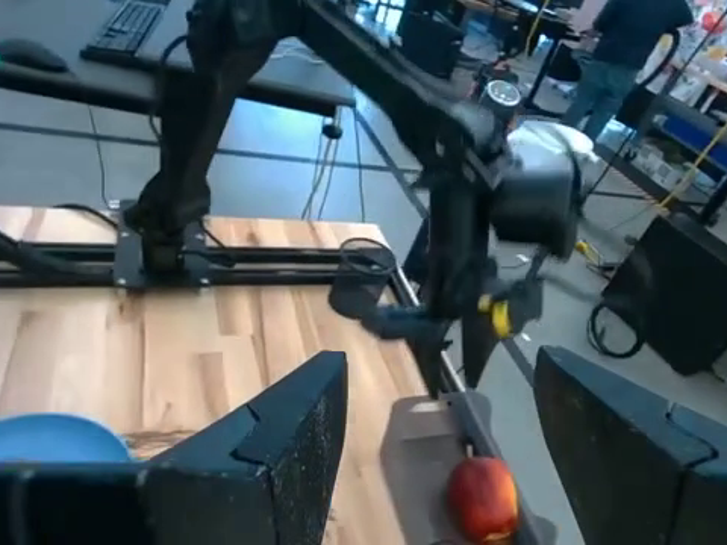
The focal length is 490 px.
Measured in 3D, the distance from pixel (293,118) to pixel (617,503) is 366 centimetres.
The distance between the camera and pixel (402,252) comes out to 254 centimetres.
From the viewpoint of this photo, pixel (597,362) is 226 centimetres away.
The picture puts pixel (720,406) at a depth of 217 centimetres.
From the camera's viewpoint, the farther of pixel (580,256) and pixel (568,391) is pixel (580,256).
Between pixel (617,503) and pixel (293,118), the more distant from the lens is pixel (293,118).
